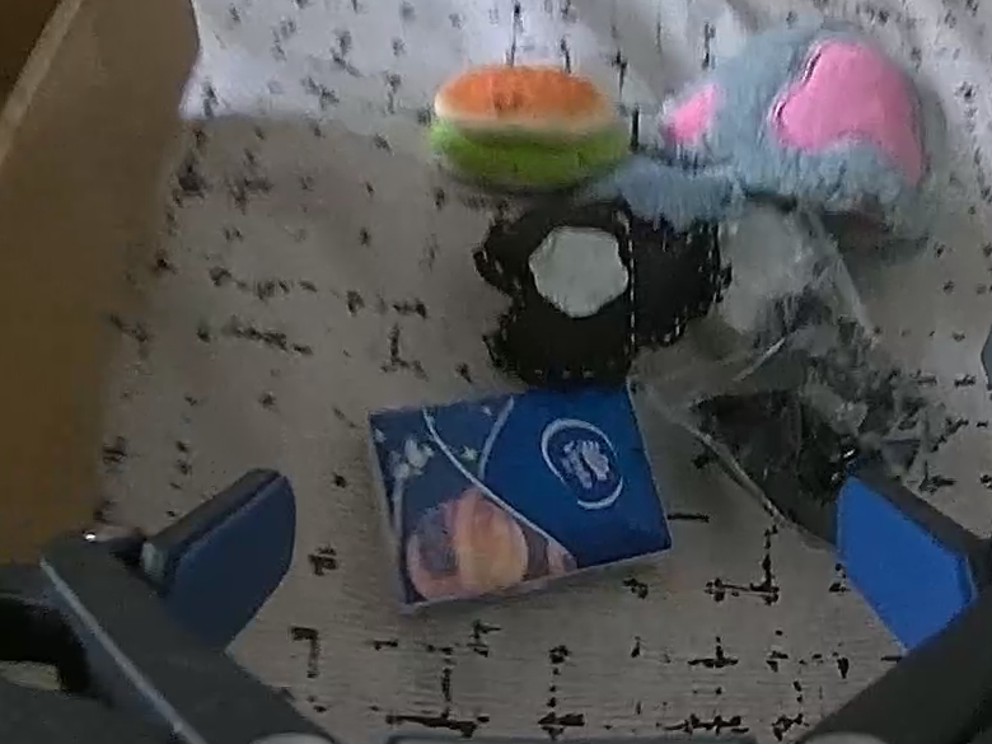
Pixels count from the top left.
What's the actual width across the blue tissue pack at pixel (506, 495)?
Somewhere near 6.8 cm.
